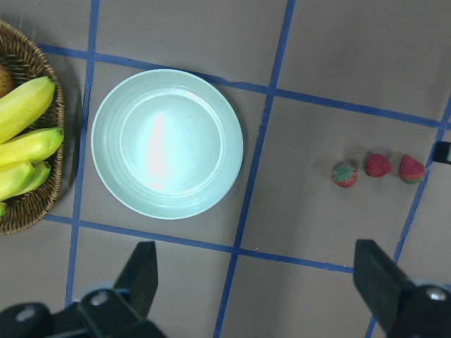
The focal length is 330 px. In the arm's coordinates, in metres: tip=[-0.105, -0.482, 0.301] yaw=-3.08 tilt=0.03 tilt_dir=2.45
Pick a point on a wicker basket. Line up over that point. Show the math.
Wicker basket: at (22, 58)
Spot straight below the gripper: (240, 150)
Error right in the picture ≈ -0.273 m
Error up in the picture ≈ 0.120 m
Picture right, in the arm's axes = (cos(yaw), sin(yaw)) = (cos(-3.08), sin(-3.08)) = (-0.998, -0.062)
Picture up, in the arm's axes = (-sin(yaw), cos(yaw)) = (0.062, -0.998)
Move = error right × picture right + error up × picture up = -0.273 × (-0.998, -0.062) + 0.120 × (0.062, -0.998) = (0.280, -0.103) m
Target = tip + move = (-0.105, -0.482) + (0.280, -0.103) = (0.175, -0.585) m
Length of the move = √(0.280² + (-0.103)²) = 0.298 m
Lined up before moving (within 0.02 m)? 0.298 ≥ 0.02, so no
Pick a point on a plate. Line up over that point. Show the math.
Plate: at (166, 136)
Spot straight below the gripper: (240, 150)
Error right in the picture ≈ -0.099 m
Error up in the picture ≈ 0.017 m
Picture right, in the arm's axes = (cos(yaw), sin(yaw)) = (cos(-3.08), sin(-3.08)) = (-0.998, -0.062)
Picture up, in the arm's axes = (-sin(yaw), cos(yaw)) = (0.062, -0.998)
Move = error right × picture right + error up × picture up = -0.099 × (-0.998, -0.062) + 0.017 × (0.062, -0.998) = (0.100, -0.011) m
Target = tip + move = (-0.105, -0.482) + (0.100, -0.011) = (-0.005, -0.493) m
Length of the move = √(0.100² + (-0.011)²) = 0.101 m
Lined up before moving (within 0.02 m)? 0.101 ≥ 0.02, so no
